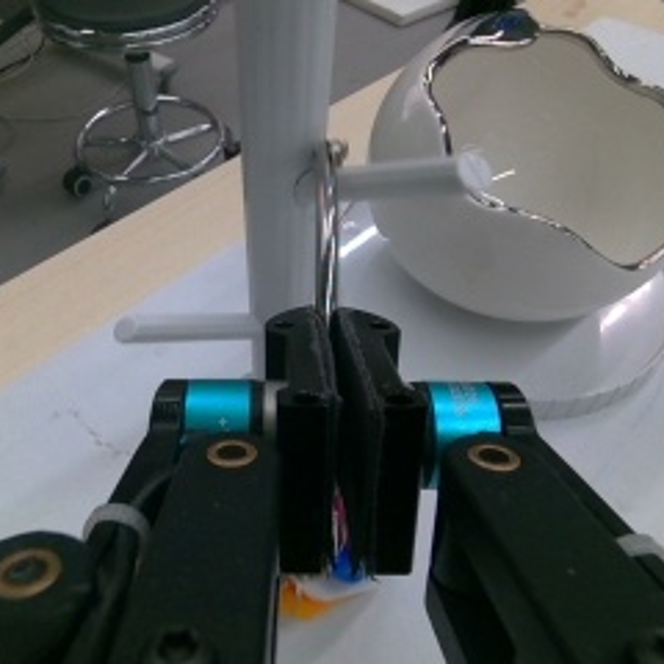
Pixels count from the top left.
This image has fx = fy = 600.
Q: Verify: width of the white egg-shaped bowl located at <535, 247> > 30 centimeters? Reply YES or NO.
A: NO
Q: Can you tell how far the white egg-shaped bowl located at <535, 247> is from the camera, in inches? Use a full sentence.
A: The camera sees the white egg-shaped bowl located at <535, 247> at a depth of 8.3 inches.
